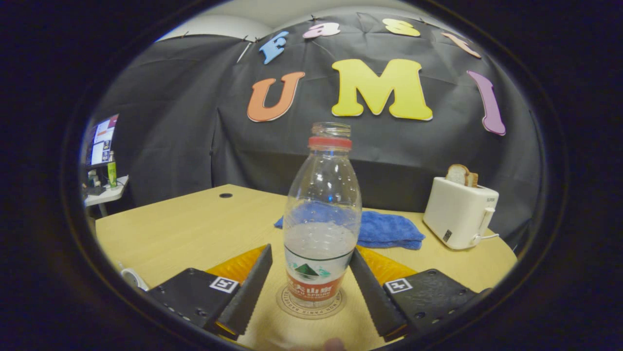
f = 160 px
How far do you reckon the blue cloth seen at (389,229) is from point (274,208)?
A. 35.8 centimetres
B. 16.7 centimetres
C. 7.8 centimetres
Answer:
A
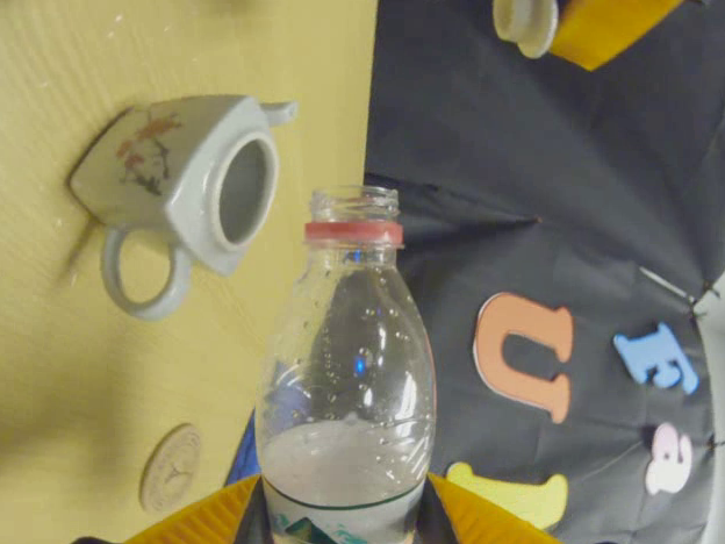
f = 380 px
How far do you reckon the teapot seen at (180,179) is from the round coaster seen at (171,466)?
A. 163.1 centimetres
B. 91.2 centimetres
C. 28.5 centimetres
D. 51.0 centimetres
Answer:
C
